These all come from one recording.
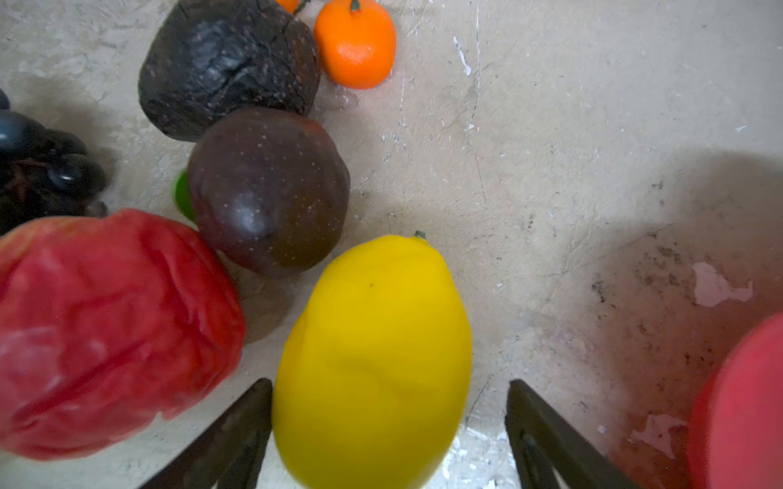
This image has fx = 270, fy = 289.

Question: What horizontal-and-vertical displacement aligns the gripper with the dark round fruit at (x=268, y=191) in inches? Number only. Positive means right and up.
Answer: (-1.5, 2.4)

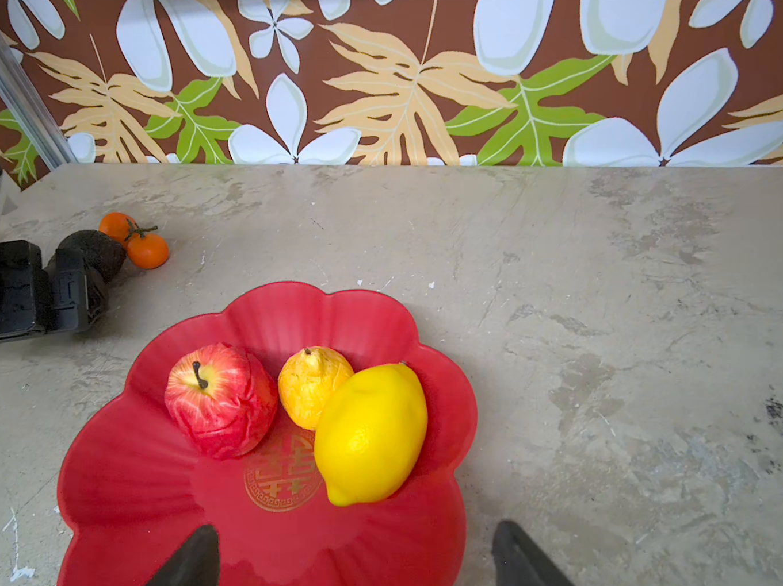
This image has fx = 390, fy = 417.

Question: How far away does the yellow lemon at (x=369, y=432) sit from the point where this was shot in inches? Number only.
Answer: 8.5

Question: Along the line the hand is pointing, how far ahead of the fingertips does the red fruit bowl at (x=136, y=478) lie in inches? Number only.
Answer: 5.1

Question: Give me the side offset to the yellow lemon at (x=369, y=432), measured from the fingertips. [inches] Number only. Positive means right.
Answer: 0.5

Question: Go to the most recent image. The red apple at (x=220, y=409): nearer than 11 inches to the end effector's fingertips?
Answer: yes

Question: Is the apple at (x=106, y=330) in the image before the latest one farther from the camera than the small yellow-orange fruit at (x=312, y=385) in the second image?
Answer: no

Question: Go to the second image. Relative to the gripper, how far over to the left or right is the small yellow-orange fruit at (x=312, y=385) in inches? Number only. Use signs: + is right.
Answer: -1.0

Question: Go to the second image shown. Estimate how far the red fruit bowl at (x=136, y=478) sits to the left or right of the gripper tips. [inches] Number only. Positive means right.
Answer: -5.6

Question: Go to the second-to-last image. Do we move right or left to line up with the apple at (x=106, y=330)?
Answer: left

